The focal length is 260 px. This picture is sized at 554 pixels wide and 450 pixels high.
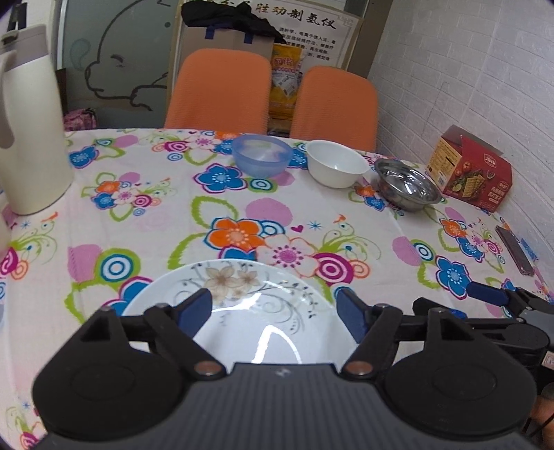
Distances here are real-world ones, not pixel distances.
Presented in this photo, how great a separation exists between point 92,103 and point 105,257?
1.488 meters

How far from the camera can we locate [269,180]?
402mm

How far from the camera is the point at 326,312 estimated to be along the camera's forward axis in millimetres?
194

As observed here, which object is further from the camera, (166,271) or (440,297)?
(440,297)

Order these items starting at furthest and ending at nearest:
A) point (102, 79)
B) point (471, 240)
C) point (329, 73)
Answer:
point (102, 79)
point (329, 73)
point (471, 240)

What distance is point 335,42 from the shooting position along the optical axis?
1097 millimetres

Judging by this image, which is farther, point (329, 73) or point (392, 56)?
point (392, 56)

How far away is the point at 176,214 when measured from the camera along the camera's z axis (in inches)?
11.84

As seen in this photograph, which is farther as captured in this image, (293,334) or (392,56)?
(392,56)

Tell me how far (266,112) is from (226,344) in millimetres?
827

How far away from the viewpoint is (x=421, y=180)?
1.524ft

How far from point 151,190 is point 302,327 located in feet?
0.893

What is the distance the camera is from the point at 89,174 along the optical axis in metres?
0.313

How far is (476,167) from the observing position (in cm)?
48.7

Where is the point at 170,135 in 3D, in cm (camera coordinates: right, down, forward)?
(-23.0, -18.7, 45.1)

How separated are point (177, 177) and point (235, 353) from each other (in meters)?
0.279

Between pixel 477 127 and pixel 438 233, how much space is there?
534mm

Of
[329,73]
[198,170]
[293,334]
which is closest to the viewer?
[293,334]

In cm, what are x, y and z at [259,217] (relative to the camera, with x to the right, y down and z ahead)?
(-3.5, -1.6, 33.1)

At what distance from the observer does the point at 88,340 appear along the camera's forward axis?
0.062 metres

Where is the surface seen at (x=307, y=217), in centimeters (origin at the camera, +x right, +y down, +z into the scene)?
(2.8, -1.8, 35.3)

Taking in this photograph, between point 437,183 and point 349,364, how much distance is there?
64.4 centimetres

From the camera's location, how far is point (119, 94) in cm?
109.3
